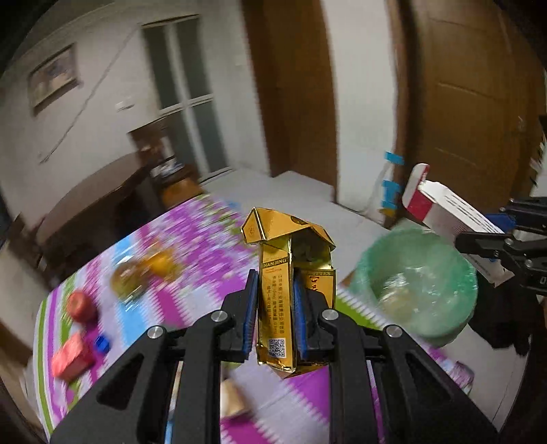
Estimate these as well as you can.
Measured from the camera, point <381, 122> is 104.8 cm away.
The camera sees point <266, 288> at a depth of 10.9 cm.
Of point <316, 318> and point <383, 171>, the camera is closer to point <316, 318>.
The camera depth at point <175, 212> is 56.4 cm.
The nearer to the camera, of point <230, 94> and point <301, 54>, is point <301, 54>.
The distance separating point <175, 212> and point <230, 94> is roughly 210.7 cm.
